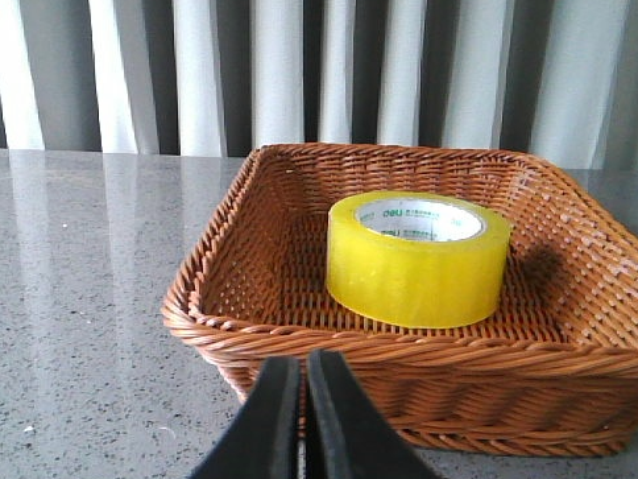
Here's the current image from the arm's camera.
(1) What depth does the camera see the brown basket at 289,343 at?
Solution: around 25.6 cm
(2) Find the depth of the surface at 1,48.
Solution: around 72.7 cm
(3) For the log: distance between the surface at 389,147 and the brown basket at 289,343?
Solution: around 32.8 cm
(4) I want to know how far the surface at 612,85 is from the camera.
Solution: around 72.8 cm
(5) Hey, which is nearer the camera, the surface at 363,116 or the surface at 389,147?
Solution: the surface at 389,147
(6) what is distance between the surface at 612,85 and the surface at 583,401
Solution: around 56.3 cm
